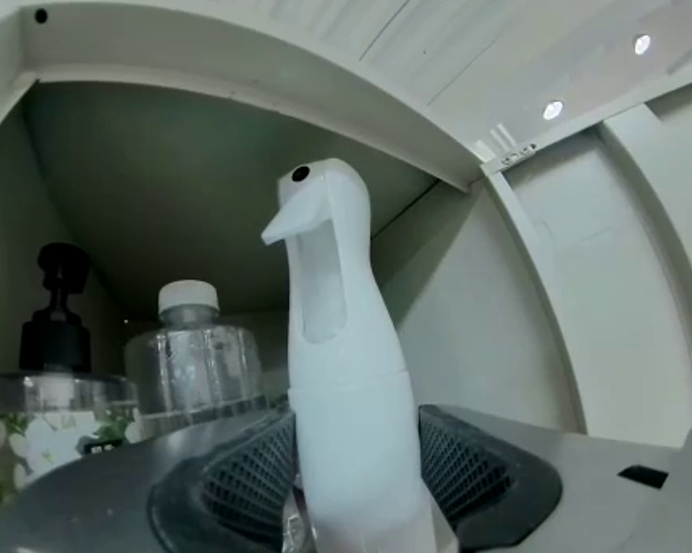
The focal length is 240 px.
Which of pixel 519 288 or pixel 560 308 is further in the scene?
pixel 519 288

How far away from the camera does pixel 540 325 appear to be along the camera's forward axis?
0.451 feet

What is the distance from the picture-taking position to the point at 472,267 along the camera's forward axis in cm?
18.2

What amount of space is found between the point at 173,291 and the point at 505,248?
0.747 ft

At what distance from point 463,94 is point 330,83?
1.469m

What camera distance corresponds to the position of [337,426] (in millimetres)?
79

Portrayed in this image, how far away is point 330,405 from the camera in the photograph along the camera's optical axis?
8.1 cm

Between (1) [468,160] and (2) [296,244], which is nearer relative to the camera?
(2) [296,244]

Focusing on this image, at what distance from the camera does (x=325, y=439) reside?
0.078 m

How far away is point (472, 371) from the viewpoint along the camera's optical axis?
17.8 centimetres

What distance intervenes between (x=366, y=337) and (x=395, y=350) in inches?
0.55

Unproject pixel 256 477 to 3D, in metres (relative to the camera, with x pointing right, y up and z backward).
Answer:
(-0.029, -0.061, -0.059)

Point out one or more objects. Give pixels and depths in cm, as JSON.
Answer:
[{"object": "white spray bottle", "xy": [345, 416], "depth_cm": 7.9}]

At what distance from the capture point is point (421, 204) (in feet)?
0.724

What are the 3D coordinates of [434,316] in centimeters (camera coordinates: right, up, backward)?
(8.0, -3.6, -21.1)

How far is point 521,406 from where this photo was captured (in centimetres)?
14.2

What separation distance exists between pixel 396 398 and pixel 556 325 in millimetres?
116

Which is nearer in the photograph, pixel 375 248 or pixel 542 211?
pixel 542 211
